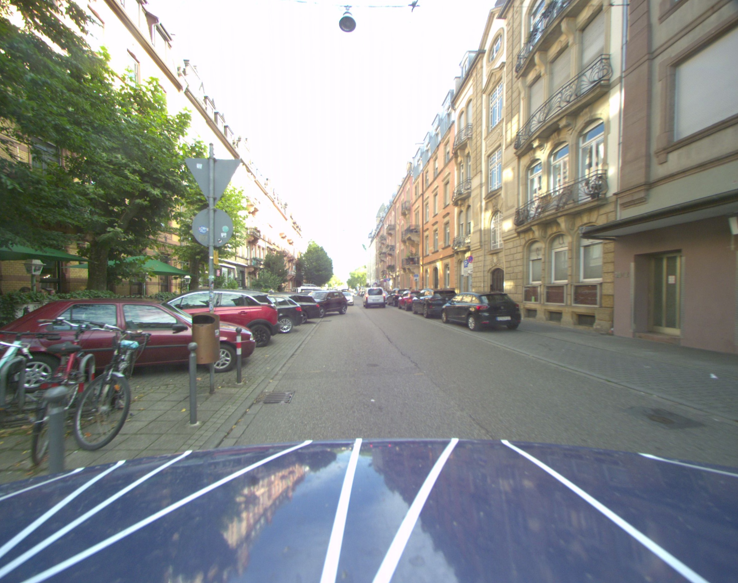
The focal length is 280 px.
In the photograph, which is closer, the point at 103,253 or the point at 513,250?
the point at 103,253

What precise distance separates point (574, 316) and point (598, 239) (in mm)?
3220

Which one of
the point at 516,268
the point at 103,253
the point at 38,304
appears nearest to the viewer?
the point at 38,304

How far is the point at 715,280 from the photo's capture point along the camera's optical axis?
652 centimetres

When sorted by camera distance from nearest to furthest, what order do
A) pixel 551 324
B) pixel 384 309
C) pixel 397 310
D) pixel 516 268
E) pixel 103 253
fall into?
pixel 103 253 < pixel 551 324 < pixel 516 268 < pixel 397 310 < pixel 384 309

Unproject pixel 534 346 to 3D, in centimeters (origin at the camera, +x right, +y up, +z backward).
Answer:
(466, -156, -818)

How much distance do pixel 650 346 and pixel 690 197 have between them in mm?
3745

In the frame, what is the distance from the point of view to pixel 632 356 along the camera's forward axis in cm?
685

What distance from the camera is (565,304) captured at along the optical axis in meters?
11.1

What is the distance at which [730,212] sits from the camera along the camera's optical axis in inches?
224

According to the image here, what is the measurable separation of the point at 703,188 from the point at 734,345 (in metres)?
3.55

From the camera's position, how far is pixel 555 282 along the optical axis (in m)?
12.0

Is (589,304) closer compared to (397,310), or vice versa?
(589,304)

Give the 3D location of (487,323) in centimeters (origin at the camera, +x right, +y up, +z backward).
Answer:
(403, -110, -989)

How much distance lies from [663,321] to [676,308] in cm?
47

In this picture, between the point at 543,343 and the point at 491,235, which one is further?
the point at 491,235

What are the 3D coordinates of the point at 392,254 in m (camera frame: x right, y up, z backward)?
(3.94, 6.39, -50.03)

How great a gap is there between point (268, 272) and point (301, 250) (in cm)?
3893

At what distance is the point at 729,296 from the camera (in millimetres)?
6299

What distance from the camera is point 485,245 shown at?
676 inches

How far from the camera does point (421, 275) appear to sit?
30852 millimetres

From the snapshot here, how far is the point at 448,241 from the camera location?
24.1m

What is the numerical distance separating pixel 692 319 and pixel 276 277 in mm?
33358
